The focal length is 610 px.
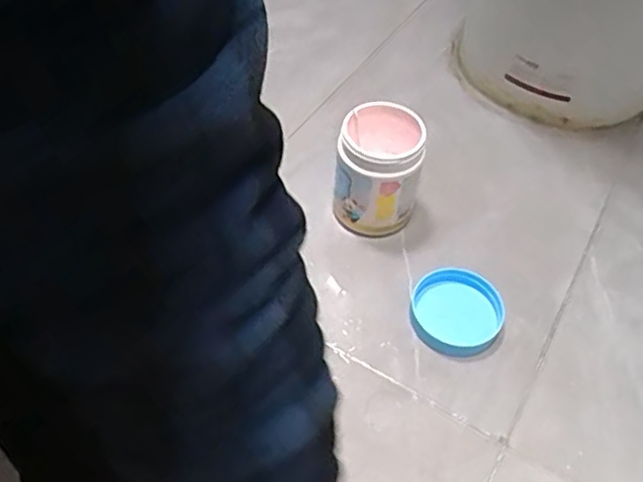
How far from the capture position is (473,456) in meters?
0.55

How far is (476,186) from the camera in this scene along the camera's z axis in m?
0.74

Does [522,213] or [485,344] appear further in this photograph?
[522,213]

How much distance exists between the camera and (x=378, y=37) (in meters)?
1.05

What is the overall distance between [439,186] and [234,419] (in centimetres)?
58.9

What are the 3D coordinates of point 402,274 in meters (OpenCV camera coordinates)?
(0.089, 0.037, 0.668)

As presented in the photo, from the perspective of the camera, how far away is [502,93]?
31.14 inches

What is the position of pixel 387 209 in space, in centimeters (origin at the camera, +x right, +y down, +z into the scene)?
(7.0, -3.3, 64.6)

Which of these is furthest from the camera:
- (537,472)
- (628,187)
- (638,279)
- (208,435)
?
(628,187)

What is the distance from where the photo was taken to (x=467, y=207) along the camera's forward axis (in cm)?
73.1

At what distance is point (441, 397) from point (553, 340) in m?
0.14

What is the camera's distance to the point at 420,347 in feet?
2.02

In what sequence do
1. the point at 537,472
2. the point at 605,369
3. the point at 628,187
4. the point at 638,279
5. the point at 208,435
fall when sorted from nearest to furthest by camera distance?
the point at 208,435, the point at 537,472, the point at 605,369, the point at 638,279, the point at 628,187

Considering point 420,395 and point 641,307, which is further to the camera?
point 641,307

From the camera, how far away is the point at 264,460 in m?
0.22

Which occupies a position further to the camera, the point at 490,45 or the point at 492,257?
the point at 490,45

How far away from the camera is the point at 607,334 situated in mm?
642

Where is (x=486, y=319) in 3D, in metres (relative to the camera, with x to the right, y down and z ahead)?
(0.171, 0.082, 0.626)

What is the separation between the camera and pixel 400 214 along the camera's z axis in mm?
682

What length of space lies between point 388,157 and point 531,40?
0.737ft

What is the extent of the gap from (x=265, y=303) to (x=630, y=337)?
0.56 metres

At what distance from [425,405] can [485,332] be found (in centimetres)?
10.0

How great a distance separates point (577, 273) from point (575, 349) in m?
0.08
